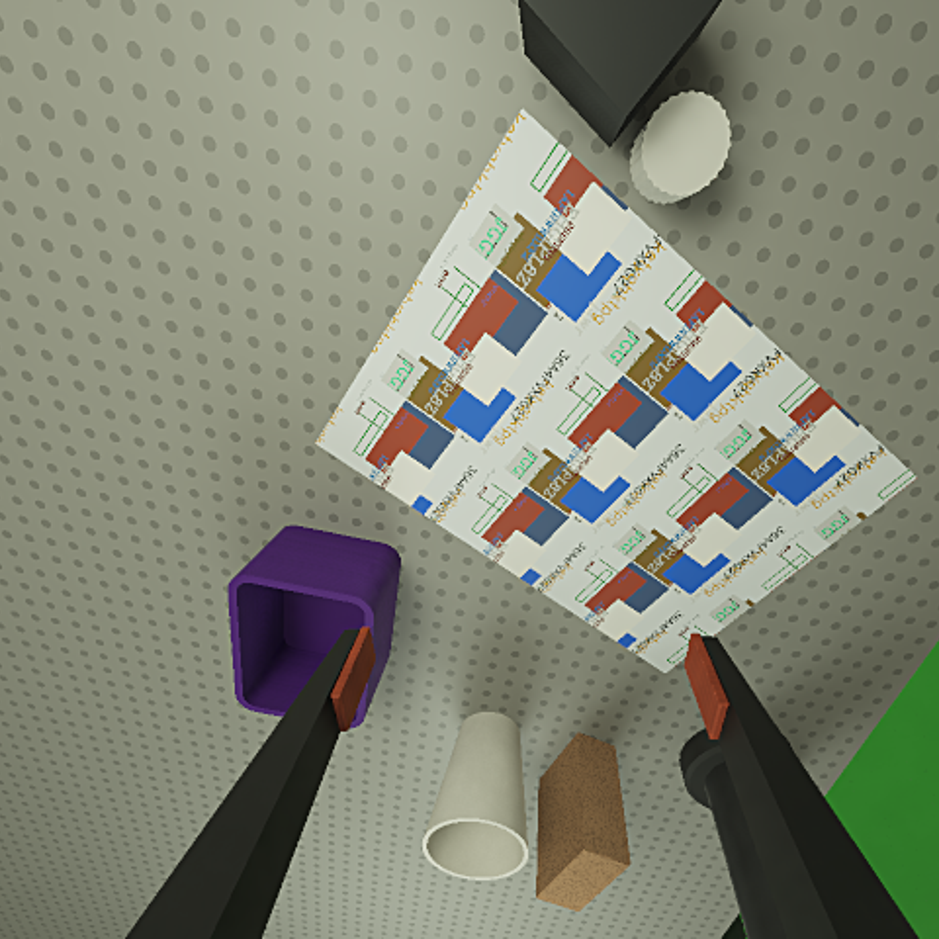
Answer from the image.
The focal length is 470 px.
hand-cam up/down offset from the tool axis to the cup - 9.3 in down
forward distance from the fingertips along the gripper's pointing direction to the bin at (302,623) - 6.6 in
tip-to-sheet of paper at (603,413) offset - 1.6 in to the right, 0.2 in up and 6.6 in forward
sideways move to the cup - 1.3 in to the left
